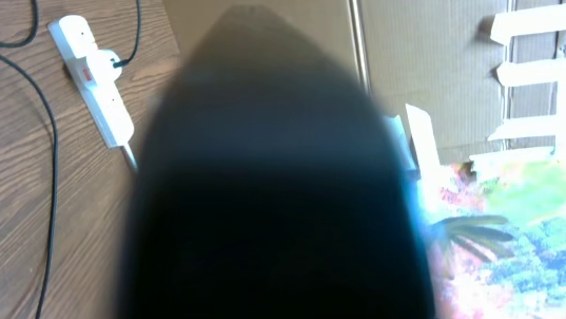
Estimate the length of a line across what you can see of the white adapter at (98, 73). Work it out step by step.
Physical size ≈ 20.3 cm
Edges: (70, 16), (130, 137)
Size in pixels = √((130 - 70)² + (137 - 16)²) = 135 px
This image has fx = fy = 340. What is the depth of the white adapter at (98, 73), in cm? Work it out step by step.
Depth = focal length · physical size / size in pixels = 340 · 20.3 / 135 = 51.1 cm
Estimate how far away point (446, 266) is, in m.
1.08
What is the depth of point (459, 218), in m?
0.98
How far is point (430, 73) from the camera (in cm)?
80.6
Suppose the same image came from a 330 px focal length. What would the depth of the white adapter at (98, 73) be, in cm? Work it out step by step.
Depth = focal length · physical size / size in pixels = 330 · 20.3 / 135 = 49.6 cm
